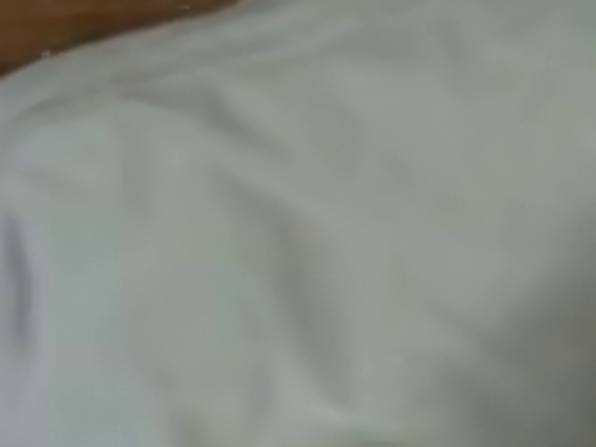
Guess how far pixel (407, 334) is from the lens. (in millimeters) approx. 246 mm
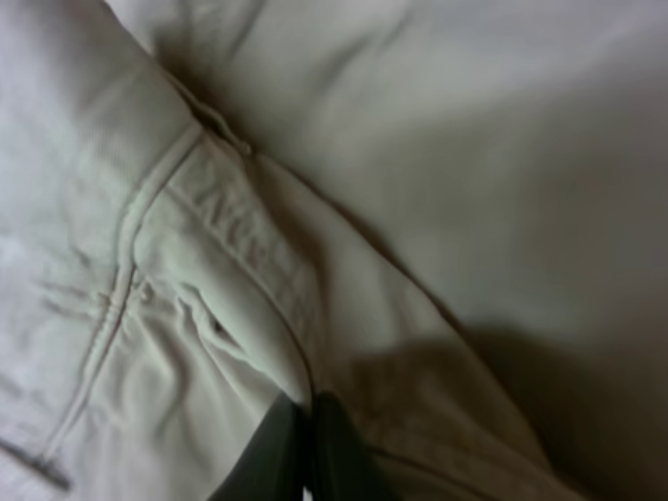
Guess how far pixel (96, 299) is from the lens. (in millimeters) approx. 173 mm
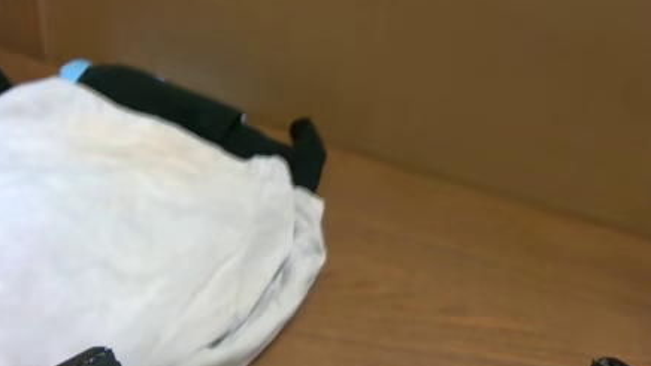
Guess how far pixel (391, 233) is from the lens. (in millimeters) approx. 476 mm
